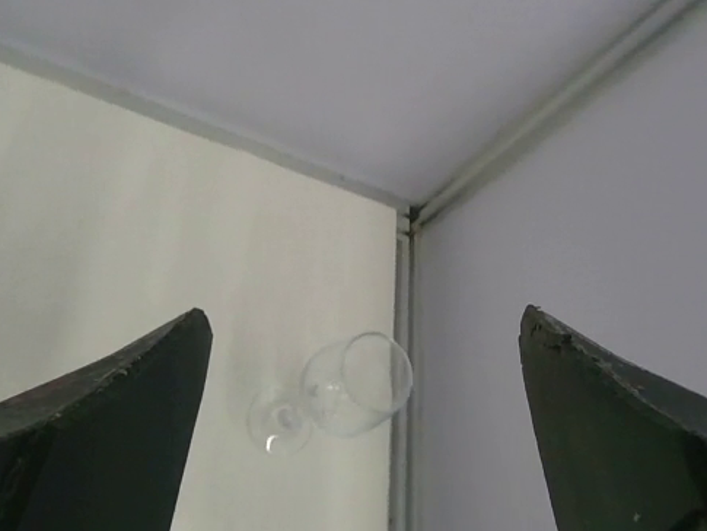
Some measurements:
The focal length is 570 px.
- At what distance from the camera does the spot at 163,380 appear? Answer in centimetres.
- Close to 11.6 centimetres.
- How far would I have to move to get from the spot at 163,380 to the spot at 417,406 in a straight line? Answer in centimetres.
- Around 60.8 centimetres.
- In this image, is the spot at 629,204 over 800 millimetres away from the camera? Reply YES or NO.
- NO
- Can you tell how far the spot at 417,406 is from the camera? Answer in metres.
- About 0.695 metres from the camera.
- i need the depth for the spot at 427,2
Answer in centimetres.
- It's about 54.2 centimetres away.
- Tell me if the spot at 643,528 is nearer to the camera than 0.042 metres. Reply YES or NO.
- NO
